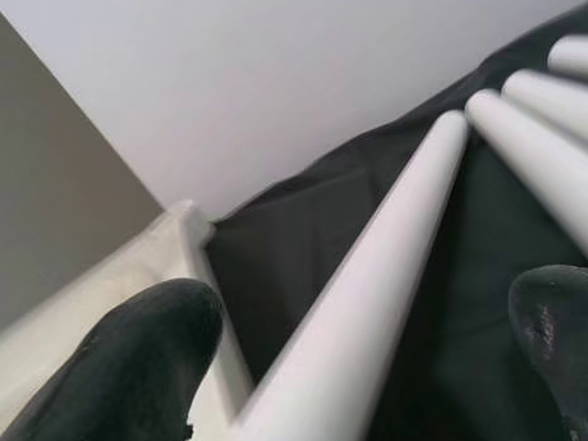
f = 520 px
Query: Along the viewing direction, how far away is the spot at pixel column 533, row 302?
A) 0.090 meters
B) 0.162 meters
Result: A
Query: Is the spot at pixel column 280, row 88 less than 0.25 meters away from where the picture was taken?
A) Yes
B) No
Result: B
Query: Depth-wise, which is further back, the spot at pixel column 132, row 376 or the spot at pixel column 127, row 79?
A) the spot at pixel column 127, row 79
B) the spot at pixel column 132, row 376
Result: A
